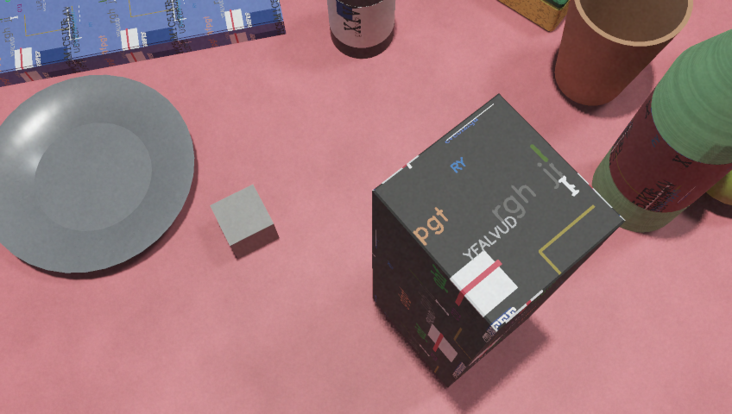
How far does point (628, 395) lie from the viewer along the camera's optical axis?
1.506 ft

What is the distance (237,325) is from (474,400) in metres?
0.15

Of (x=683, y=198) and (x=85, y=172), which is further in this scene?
(x=85, y=172)

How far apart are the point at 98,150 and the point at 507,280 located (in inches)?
13.26

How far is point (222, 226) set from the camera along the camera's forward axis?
46.6 centimetres

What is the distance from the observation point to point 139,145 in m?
0.51

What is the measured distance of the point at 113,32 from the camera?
529mm

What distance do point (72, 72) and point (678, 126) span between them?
406 mm

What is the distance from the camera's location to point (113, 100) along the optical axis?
51.8 cm

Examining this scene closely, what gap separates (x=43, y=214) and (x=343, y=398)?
0.23 meters

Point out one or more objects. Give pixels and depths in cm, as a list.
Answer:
- box (480,236): 29.0 cm
- plate (91,172): 50.8 cm

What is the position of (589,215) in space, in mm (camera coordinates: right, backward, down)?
(87, -293, 3)

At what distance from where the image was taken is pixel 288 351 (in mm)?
470

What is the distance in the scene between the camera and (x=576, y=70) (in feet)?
1.61

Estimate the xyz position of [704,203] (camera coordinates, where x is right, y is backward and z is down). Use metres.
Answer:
(0.227, -0.501, -0.002)

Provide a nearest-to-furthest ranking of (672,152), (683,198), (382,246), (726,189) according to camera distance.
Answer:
(382,246) → (672,152) → (683,198) → (726,189)

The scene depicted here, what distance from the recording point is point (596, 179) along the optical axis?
496 mm

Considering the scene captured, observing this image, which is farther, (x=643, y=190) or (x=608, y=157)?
(x=608, y=157)
